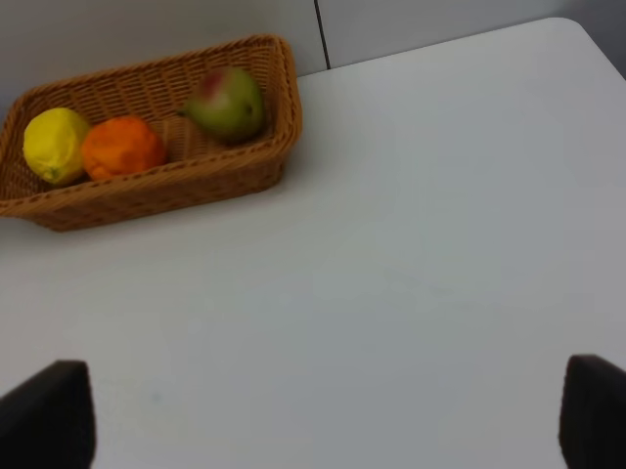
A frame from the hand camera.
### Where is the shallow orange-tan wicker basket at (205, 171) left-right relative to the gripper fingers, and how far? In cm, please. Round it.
left by 9

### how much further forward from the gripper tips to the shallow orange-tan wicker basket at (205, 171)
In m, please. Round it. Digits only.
0.38

